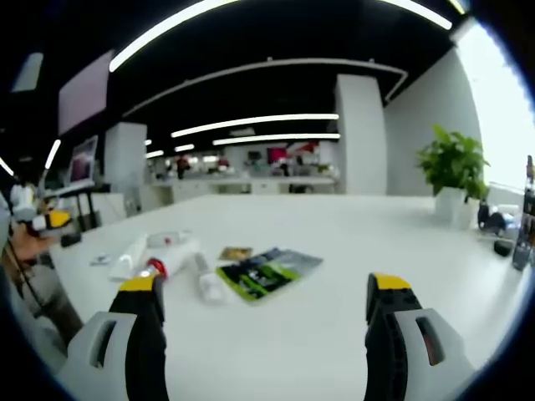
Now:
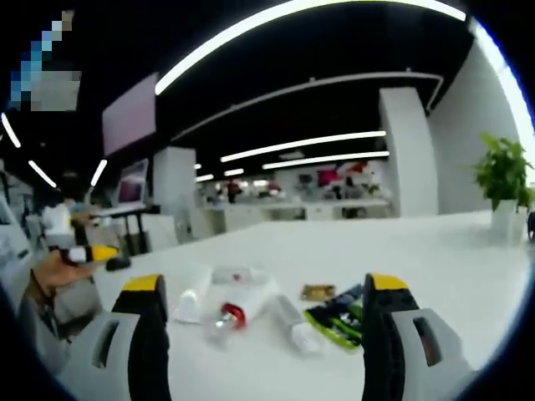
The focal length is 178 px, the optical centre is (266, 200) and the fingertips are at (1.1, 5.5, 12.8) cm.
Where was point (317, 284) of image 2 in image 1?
[237, 247]
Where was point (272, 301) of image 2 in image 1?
[190, 259]
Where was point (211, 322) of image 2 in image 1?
[138, 275]
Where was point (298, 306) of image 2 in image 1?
[213, 263]
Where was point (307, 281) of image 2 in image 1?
[228, 244]
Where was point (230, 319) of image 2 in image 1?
[153, 271]
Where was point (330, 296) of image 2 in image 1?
[246, 256]
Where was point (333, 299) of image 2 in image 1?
[247, 259]
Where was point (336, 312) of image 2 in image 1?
[246, 269]
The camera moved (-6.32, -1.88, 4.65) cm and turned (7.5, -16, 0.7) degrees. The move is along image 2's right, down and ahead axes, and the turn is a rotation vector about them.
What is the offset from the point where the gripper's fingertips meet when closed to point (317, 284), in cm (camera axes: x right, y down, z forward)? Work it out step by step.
Match in image 1: (237, 247)
Lens distortion: too large to triangulate
Depth ≈ 33.2 cm
Right of the camera ≈ 10.7 cm
Down from the camera ≈ 17.7 cm
Offset = (right, down, depth) - fingertips = (10.7, 17.7, 33.2) - (1.1, 5.5, 12.8) = (9.6, 12.2, 20.4) cm
Between the fingers? no
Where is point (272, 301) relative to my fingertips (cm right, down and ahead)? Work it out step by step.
Match in image 1: (190, 259)
Lens distortion: too large to triangulate
Depth ≈ 28.9 cm
Right of the camera ≈ 1.1 cm
Down from the camera ≈ 18.6 cm
Offset = (right, down, depth) - fingertips = (1.1, 18.6, 28.9) - (1.1, 5.5, 12.8) = (0.0, 13.1, 16.1) cm
Between the fingers? no
